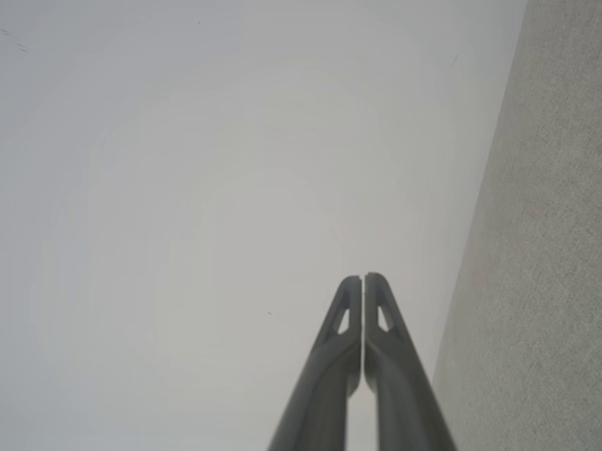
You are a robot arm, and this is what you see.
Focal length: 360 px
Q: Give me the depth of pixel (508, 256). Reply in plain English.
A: The camera is 11.3 inches from pixel (508, 256).
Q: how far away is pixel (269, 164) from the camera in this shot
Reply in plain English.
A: About 21.4 inches from the camera.
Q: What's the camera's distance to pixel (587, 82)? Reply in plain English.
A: Its depth is about 7.2 inches.
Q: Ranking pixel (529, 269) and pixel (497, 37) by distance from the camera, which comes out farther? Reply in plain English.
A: Pixel (497, 37) sits farther back.
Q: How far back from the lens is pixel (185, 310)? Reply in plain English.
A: 26.5 inches, roughly.
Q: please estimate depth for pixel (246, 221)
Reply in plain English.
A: Pixel (246, 221) sits about 23.2 inches away.
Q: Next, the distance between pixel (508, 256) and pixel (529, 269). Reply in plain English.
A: About 1.6 inches.
